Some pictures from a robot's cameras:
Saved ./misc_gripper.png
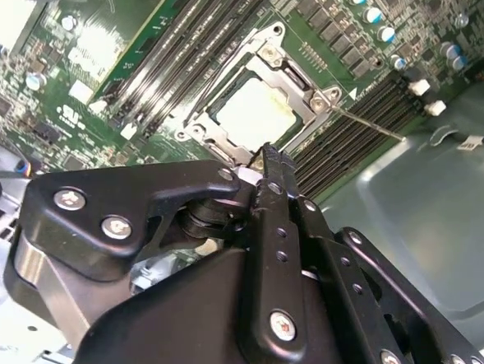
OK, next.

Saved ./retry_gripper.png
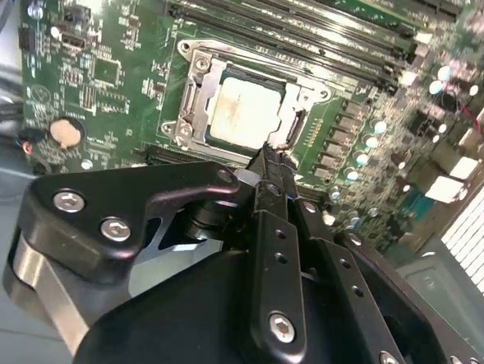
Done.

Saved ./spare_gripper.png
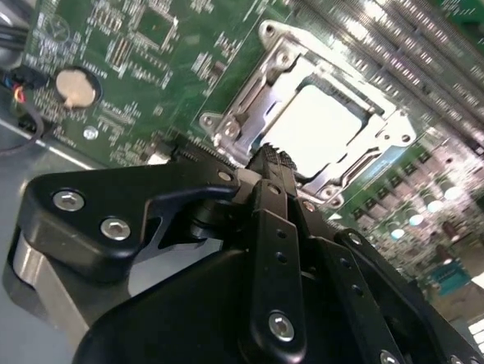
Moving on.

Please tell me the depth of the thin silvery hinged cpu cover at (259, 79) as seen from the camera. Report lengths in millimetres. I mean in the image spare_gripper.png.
159

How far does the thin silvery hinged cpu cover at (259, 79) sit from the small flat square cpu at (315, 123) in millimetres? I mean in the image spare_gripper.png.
37

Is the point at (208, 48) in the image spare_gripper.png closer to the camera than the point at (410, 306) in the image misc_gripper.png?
no

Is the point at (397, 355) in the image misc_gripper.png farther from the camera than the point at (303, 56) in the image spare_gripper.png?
no

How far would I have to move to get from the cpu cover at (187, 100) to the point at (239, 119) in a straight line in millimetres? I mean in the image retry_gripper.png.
36

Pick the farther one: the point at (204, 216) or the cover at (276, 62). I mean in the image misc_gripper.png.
cover at (276, 62)

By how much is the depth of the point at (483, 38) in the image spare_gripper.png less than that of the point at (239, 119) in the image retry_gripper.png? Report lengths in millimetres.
85

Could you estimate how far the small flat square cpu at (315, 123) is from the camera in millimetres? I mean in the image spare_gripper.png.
168

